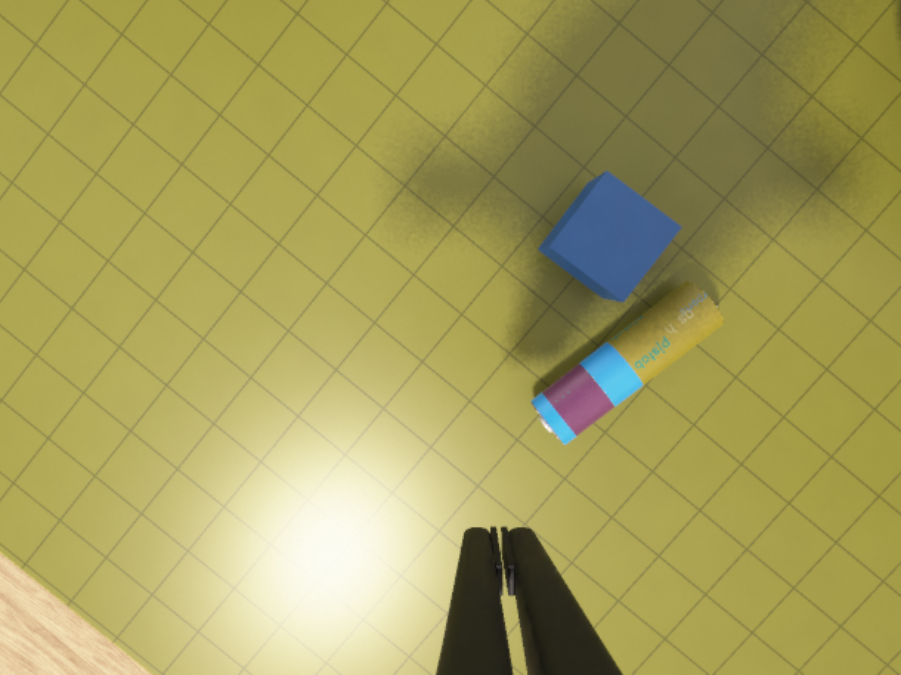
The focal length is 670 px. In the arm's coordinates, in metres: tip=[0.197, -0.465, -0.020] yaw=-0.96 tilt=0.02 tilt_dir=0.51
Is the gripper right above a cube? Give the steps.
Cube: pixel (609, 238)
Where the gripper would land: (484, 453)
Gap right in the image ≈ 0.036 m
Gap up in the image ≈ 0.074 m
Image right, in the arm's axes = (cos(yaw), sin(yaw)) = (cos(-0.96), sin(-0.96)) = (0.574, -0.819)
Image up, in the arm's axes = (-sin(yaw), cos(yaw)) = (0.819, 0.574)
Move = gap right × image right + gap up × image up = 0.036 × (0.574, -0.819) + 0.074 × (0.819, 0.574) = (0.081, 0.013) m
Target = tip + move = (0.197, -0.465) + (0.081, 0.013) = (0.278, -0.452) m
Length of the move = √(0.081² + 0.013²) = 0.082 m
Lined up (within 0.02 m)? 0.082 ≥ 0.02, so no
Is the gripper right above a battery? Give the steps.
Battery: pixel (628, 361)
Where the gripper would land: (484, 453)
Gap right in the image ≈ 0.045 m
Gap up in the image ≈ 0.036 m
Image right, in the arm's axes = (cos(yaw), sin(yaw)) = (cos(-0.96), sin(-0.96)) = (0.574, -0.819)
Image up, in the arm's axes = (-sin(yaw), cos(yaw)) = (0.819, 0.574)
Move = gap right × image right + gap up × image up = 0.045 × (0.574, -0.819) + 0.036 × (0.819, 0.574) = (0.055, -0.016) m
Target = tip + move = (0.197, -0.465) + (0.055, -0.016) = (0.252, -0.481) m
Length of the move = √(0.055² + (-0.016)²) = 0.057 m
Lined up (within 0.02 m)? 0.057 ≥ 0.02, so no
